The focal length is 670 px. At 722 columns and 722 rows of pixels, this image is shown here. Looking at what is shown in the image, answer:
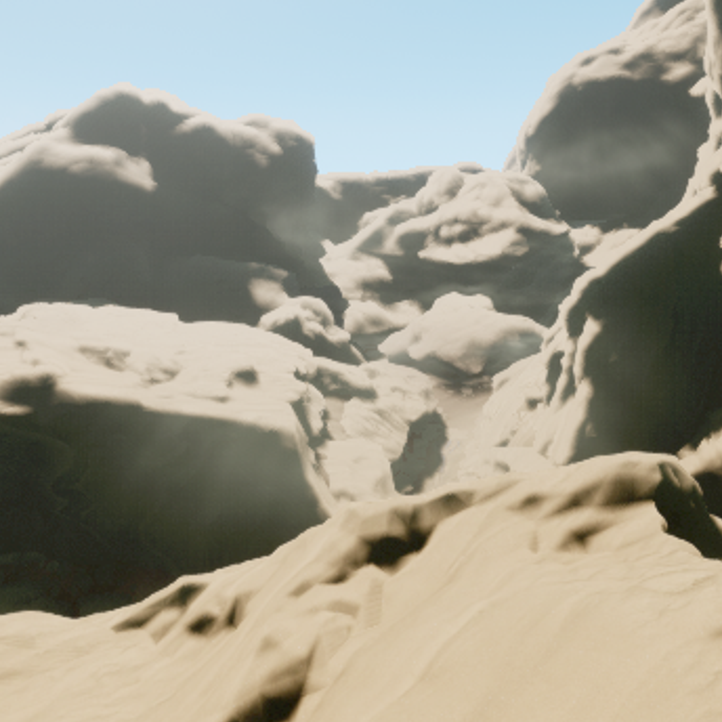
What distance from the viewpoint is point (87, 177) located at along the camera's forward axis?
70.1 meters

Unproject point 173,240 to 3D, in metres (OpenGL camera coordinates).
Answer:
(-22.00, 14.45, -77.62)

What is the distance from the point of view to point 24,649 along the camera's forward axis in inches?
554

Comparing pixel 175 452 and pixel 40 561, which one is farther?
pixel 40 561

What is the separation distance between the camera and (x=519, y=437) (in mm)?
47766

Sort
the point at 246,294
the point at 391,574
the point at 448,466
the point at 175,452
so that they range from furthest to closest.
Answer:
1. the point at 246,294
2. the point at 448,466
3. the point at 175,452
4. the point at 391,574

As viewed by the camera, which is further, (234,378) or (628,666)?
(234,378)

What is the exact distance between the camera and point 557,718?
780cm

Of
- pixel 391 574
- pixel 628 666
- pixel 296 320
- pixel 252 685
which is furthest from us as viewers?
pixel 296 320

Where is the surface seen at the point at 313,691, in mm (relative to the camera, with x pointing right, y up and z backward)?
(-698, -4797, -10846)

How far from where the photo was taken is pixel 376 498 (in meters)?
43.1

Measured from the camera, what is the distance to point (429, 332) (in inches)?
3070

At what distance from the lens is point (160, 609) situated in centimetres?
1476

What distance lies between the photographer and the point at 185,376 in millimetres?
43503

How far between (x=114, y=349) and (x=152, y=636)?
107 ft

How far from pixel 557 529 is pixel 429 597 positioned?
7.98 feet

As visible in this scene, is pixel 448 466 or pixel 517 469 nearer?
pixel 517 469

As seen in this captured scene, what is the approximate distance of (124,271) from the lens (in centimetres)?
6792

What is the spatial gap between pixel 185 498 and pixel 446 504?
91.8 ft

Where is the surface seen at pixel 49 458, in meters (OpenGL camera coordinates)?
(-17.27, -5.10, -38.70)

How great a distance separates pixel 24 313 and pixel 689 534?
4957 cm

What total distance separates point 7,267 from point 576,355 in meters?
56.4

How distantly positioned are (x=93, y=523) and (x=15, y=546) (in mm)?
6178
